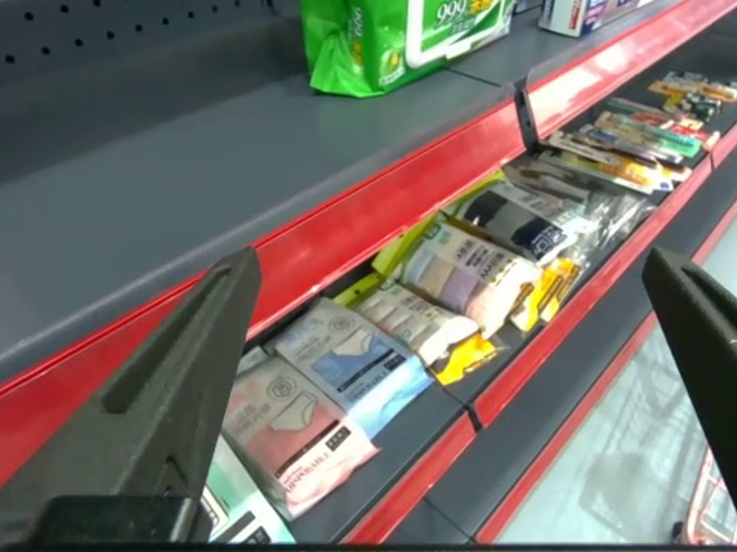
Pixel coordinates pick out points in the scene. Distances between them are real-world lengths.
The vector from pixel (590,430) to pixel (309,227) has a length of 43.1 inches.
The distance of pixel (238,169) from pixel (475,301) is about 19.3 inches.
Pixel (475,301) sits 28.4 inches from the camera.
Pixel (590,430) is at a depth of 44.6 inches.
The camera sees pixel (518,335) at a depth of 28.8 inches.
Of pixel (593,411) and pixel (313,381), the one farther from the camera is pixel (593,411).
